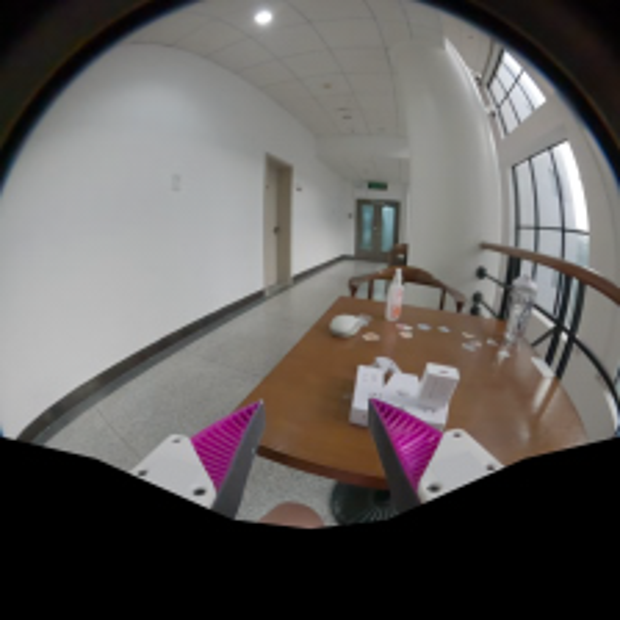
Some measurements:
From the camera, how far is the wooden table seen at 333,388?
39 cm.
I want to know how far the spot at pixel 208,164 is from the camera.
203 cm.
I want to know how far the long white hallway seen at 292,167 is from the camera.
367 cm.
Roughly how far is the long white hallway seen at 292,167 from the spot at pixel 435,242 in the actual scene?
312 cm.
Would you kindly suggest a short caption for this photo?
Gripper facing a wooden table in a hallway
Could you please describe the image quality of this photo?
Low resolution and slightly blurry
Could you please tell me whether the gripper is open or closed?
The gripper is open.
